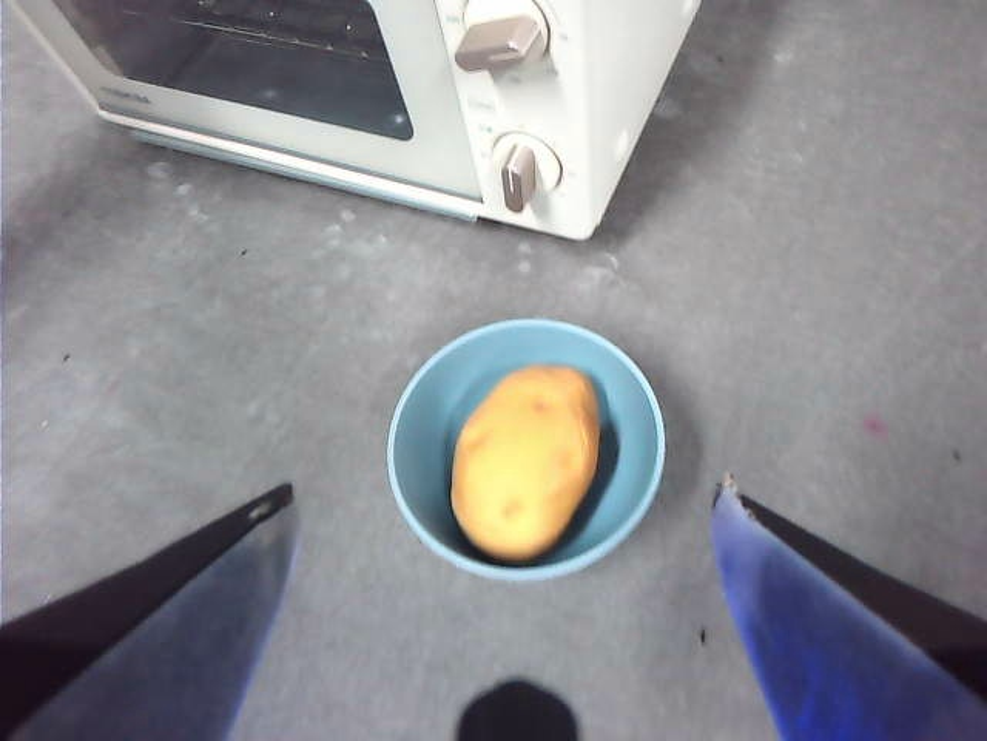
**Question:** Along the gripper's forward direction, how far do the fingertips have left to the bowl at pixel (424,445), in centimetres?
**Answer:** Around 17.8 cm to go.

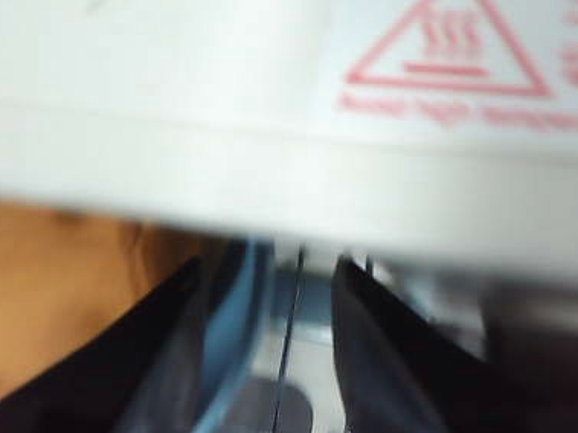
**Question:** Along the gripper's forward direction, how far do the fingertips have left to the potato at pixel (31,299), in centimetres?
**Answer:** Around 1.9 cm to go.

